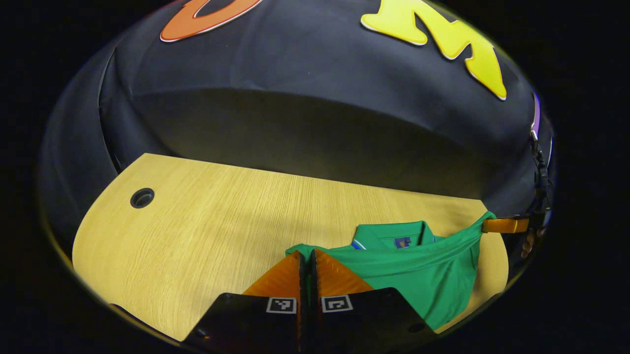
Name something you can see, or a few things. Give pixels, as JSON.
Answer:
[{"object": "table", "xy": [197, 230]}, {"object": "green shirt", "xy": [423, 275]}]

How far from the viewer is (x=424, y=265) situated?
0.156 m

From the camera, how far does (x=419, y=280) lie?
0.439ft
